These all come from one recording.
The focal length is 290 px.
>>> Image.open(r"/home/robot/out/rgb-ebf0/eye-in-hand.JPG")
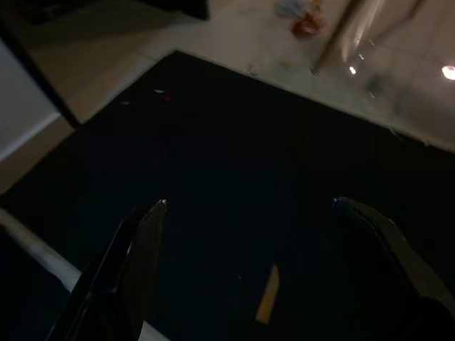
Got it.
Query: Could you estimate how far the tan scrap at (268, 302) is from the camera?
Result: 726 mm
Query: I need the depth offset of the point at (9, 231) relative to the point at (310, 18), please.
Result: -420 mm
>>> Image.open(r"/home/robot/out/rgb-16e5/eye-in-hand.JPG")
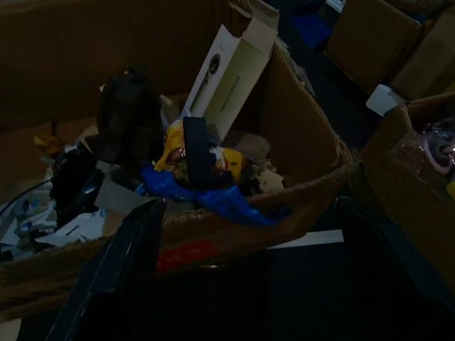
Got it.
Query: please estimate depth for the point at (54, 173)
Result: 345 mm
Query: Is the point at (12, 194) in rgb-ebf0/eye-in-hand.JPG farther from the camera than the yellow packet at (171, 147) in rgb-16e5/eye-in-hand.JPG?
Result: yes
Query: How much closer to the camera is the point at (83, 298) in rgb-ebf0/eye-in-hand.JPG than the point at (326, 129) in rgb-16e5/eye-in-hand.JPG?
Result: 170 mm
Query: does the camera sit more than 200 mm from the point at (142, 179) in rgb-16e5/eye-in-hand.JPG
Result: yes
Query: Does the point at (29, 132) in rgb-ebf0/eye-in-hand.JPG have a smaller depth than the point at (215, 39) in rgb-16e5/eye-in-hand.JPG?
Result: no
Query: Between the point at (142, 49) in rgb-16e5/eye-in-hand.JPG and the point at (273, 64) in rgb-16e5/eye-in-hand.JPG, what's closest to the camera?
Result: the point at (273, 64) in rgb-16e5/eye-in-hand.JPG
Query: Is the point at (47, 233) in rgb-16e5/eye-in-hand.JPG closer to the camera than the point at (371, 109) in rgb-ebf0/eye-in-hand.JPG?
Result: yes
